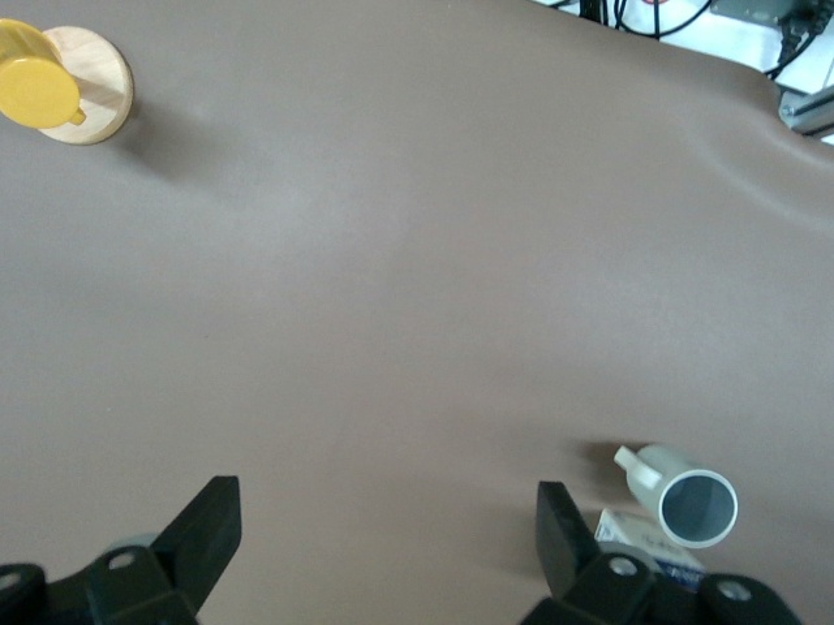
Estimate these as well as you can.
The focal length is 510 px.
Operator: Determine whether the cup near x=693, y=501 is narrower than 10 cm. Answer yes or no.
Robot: Yes.
